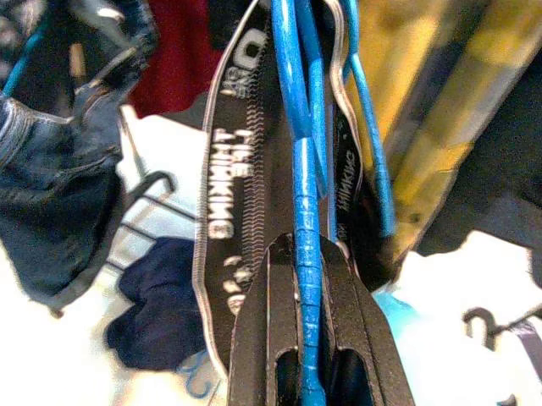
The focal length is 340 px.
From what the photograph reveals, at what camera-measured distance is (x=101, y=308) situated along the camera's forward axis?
843mm

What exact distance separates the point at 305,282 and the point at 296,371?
18 mm

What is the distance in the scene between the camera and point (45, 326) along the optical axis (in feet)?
2.648

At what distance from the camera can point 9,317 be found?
808 mm

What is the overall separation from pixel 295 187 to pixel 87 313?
3.035 feet

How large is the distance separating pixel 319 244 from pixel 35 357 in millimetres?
952

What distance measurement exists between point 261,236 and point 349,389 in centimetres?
8.4

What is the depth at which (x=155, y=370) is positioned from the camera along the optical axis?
2.512 feet

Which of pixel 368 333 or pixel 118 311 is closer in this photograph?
pixel 368 333

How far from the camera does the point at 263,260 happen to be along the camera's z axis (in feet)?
0.273

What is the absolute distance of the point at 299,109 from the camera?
3.46 inches

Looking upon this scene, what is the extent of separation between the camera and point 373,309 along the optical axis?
0.072 metres

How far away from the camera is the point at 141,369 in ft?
2.503

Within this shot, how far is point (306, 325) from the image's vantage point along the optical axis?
7.1cm

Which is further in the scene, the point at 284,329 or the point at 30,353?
the point at 30,353

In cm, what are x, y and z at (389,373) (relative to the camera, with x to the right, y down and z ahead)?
(2.2, 3.2, 6.2)

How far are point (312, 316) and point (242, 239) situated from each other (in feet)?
0.287

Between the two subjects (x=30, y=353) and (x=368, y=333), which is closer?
(x=368, y=333)

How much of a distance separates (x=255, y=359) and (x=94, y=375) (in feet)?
2.930

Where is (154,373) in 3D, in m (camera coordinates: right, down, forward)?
(-0.271, 0.410, 0.783)

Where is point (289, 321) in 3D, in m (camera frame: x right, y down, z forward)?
(0.004, 0.025, 0.068)
